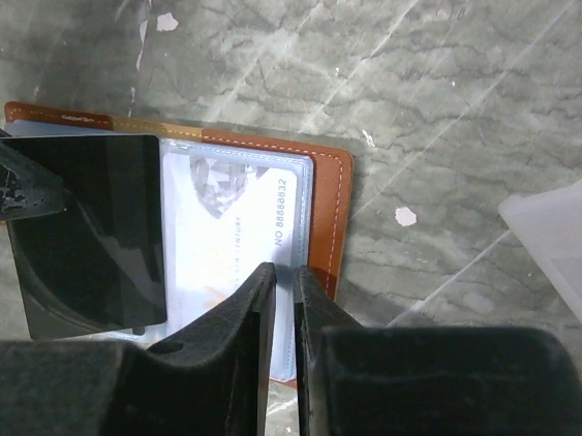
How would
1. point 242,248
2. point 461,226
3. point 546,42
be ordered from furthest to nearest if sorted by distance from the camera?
1. point 242,248
2. point 461,226
3. point 546,42

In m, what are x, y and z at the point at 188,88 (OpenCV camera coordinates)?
(-0.039, -0.049, 0.155)

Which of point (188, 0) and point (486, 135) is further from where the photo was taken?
point (188, 0)

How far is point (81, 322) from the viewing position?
6.88 inches

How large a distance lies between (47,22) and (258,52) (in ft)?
0.312

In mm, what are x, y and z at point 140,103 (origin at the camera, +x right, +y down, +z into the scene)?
(-60, -46, 164)

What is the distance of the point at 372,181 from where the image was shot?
0.464 feet

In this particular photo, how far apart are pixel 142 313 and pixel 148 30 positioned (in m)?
0.114

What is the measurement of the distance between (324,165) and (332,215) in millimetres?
18

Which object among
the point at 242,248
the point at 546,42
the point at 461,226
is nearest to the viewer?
the point at 546,42

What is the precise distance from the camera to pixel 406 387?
31 mm

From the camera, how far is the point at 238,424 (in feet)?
0.229

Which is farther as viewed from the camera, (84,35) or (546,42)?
(84,35)

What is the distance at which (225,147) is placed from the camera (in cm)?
15.0

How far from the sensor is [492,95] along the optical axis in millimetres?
122

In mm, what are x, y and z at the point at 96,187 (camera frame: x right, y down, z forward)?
(-74, -12, 155)

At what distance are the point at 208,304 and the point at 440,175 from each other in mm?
104

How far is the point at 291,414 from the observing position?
18.2 centimetres

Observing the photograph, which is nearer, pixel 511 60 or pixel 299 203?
pixel 511 60

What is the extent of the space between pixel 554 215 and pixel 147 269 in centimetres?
14.4

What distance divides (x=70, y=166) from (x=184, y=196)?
0.042m

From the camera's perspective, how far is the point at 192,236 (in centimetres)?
16.2

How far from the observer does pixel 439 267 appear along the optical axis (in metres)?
0.142
